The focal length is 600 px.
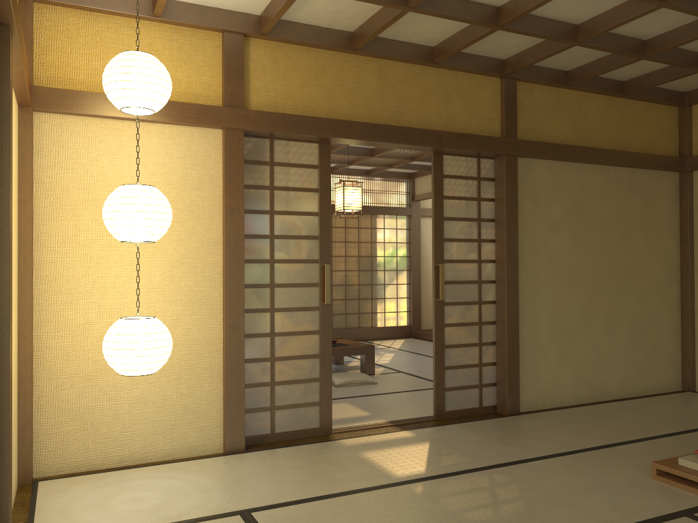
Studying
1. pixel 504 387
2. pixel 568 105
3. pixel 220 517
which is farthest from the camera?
pixel 568 105

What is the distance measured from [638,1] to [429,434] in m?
3.32

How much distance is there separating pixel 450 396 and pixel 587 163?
2.51 metres

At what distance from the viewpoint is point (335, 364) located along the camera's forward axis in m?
7.87

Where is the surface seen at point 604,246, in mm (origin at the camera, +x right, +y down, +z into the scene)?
(2417, -139, 5724)

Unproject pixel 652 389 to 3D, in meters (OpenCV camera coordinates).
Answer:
(3.00, 1.27, 5.98)

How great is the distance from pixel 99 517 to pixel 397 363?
5.29 metres

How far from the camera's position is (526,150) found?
5248mm

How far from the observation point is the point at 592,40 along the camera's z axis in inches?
177

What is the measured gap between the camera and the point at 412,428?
477 centimetres

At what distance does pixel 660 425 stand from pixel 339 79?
369 centimetres

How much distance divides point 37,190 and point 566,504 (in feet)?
11.6

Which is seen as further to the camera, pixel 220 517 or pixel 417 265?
pixel 417 265

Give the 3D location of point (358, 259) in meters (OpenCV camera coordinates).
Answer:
(0.17, -0.04, 10.58)

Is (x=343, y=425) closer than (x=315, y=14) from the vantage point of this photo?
No

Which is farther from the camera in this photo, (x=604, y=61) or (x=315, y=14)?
(x=604, y=61)

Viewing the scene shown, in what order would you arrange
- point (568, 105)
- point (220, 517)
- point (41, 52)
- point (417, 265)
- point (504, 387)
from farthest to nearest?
1. point (417, 265)
2. point (568, 105)
3. point (504, 387)
4. point (41, 52)
5. point (220, 517)

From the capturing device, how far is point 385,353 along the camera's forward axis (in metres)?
8.96

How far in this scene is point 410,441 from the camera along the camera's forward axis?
436 centimetres

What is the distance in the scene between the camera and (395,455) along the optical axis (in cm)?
404

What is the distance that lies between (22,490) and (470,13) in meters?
4.03

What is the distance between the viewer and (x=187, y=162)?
4074 millimetres

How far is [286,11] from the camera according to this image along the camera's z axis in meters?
4.18
